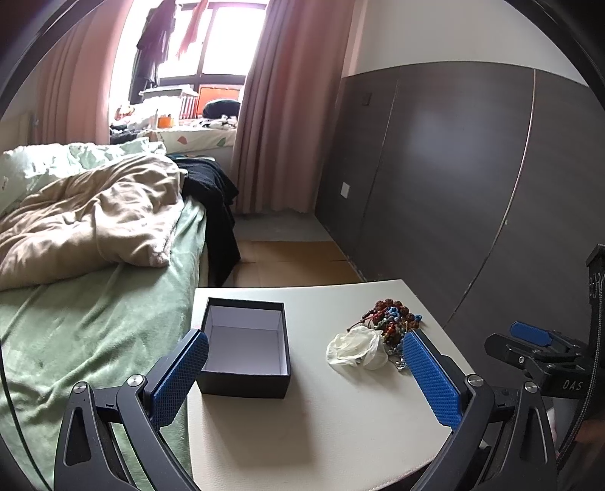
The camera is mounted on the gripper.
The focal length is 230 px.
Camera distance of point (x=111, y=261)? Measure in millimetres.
339 mm
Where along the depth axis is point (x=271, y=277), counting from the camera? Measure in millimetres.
1160 mm
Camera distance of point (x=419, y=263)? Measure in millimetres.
867 mm
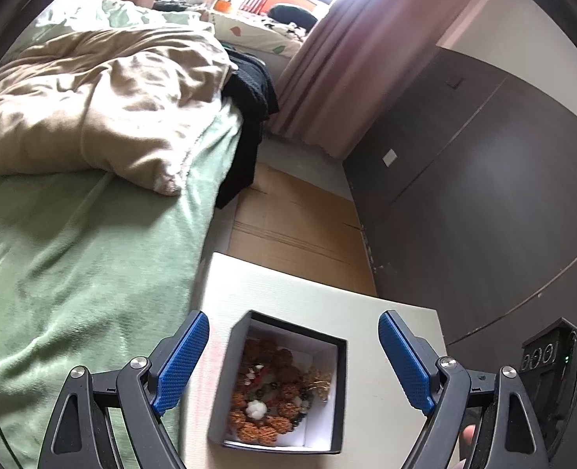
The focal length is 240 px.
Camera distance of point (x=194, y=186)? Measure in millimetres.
329 mm
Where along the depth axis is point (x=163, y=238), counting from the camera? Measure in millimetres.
254 mm
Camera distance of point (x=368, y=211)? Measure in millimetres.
1288 mm
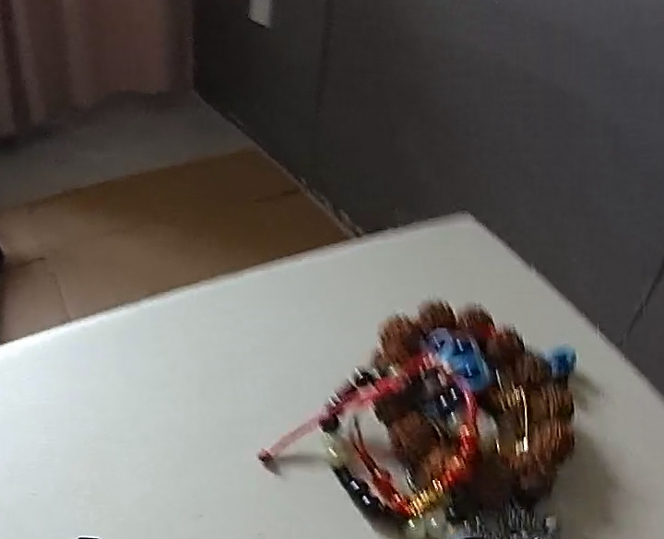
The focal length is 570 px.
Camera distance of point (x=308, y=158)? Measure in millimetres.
1209 mm
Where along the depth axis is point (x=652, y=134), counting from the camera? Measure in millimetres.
552 mm
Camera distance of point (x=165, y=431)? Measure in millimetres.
210 mm
